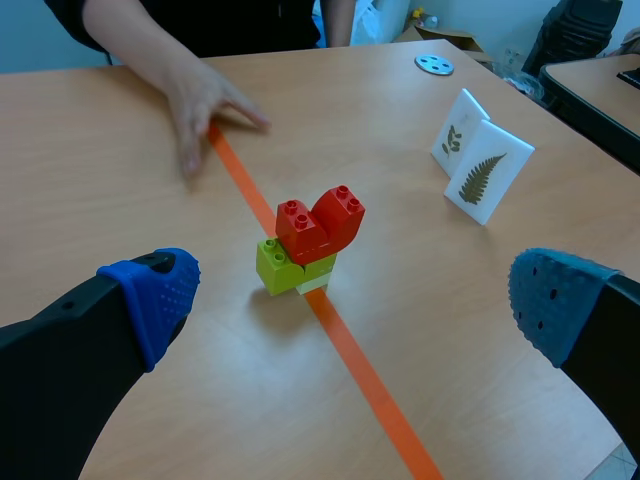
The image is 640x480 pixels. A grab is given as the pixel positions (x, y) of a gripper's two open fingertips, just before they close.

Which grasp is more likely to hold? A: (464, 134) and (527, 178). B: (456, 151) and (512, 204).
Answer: A

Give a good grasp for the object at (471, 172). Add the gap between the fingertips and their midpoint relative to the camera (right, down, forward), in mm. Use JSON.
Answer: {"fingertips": [[463, 135], [525, 178]], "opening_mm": 85, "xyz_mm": [188, -102, 433]}

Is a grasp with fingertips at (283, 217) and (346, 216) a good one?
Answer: No

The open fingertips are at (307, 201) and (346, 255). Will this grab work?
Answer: Yes

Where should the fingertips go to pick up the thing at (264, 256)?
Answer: [[268, 232], [365, 231]]

